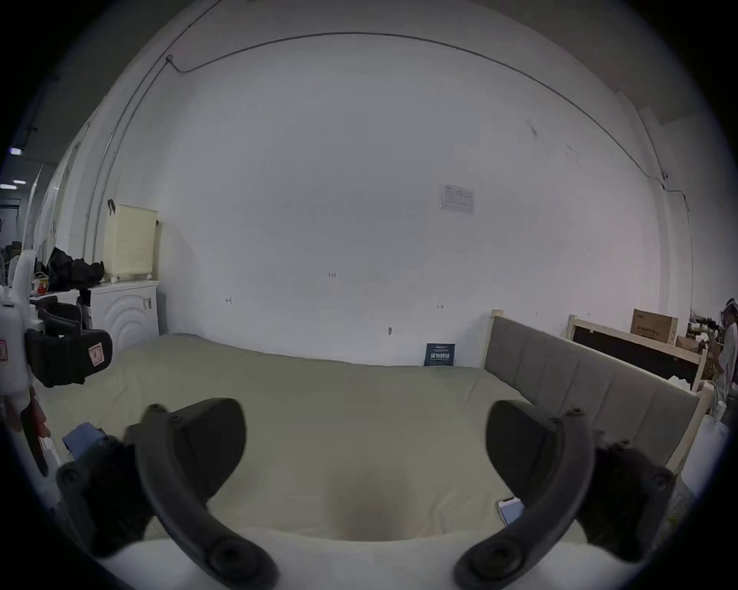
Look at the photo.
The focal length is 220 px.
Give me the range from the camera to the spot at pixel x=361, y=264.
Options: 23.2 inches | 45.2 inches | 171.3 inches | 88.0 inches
45.2 inches
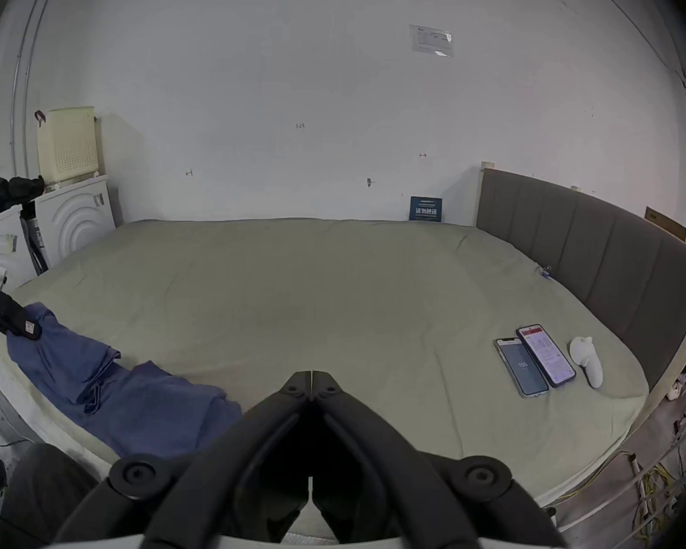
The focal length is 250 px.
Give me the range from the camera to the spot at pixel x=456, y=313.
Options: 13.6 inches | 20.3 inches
20.3 inches
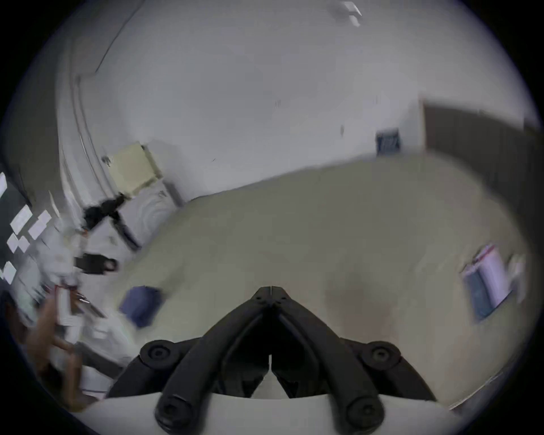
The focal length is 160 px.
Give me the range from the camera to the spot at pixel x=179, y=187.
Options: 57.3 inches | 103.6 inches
57.3 inches
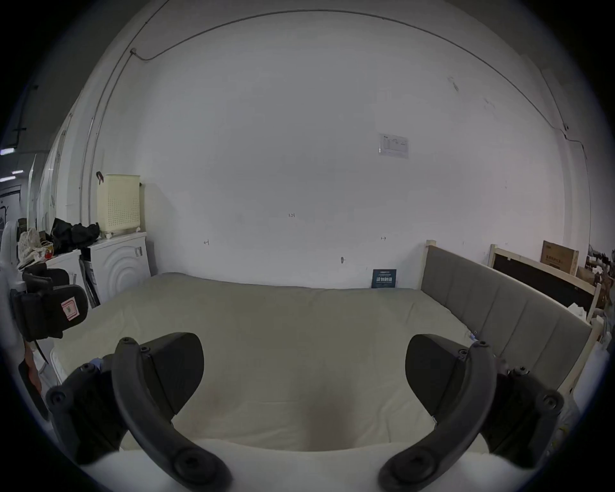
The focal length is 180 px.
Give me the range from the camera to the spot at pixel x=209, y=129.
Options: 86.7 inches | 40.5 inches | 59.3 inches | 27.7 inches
40.5 inches
